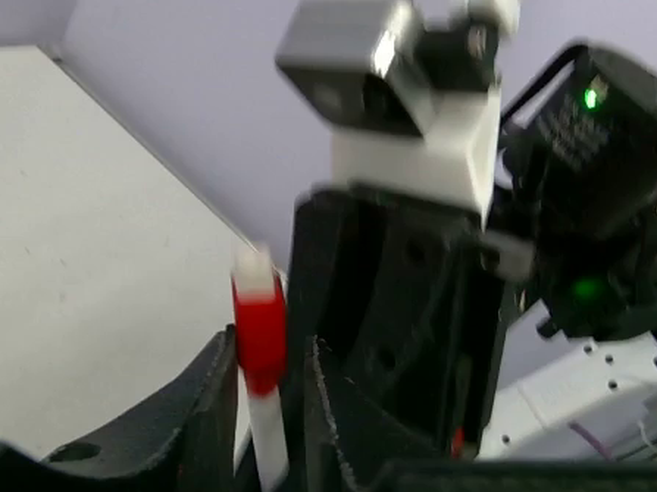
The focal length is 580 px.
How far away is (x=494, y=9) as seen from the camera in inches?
6.35

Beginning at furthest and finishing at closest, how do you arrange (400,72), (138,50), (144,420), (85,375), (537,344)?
(138,50) → (537,344) → (85,375) → (400,72) → (144,420)

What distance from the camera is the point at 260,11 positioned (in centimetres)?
77.5

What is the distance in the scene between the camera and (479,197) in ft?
0.60

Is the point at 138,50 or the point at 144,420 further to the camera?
the point at 138,50

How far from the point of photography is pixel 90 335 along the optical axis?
55.3cm

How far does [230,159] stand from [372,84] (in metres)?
0.72

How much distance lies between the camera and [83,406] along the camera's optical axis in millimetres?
495

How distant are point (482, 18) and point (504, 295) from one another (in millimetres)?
83

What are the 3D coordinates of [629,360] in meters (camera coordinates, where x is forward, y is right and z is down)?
(0.480, 0.248, 0.095)

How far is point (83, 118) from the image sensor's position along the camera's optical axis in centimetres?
78.8

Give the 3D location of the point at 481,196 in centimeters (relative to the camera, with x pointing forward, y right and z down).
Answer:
(18.5, 4.8, -1.6)

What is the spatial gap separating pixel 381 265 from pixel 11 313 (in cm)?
46.3

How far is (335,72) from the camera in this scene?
0.545 feet

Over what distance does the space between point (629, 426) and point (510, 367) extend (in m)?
0.17

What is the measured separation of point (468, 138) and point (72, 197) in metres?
0.60

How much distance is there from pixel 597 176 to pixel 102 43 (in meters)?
0.84

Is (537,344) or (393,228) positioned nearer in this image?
(393,228)

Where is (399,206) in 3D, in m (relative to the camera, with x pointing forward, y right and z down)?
(0.184, 0.022, -0.012)

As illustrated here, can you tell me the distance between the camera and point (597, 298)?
277 millimetres

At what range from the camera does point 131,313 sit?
1.985ft

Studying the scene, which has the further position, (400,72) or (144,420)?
(400,72)

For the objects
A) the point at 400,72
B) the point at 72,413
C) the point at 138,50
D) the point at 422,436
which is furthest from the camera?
the point at 138,50
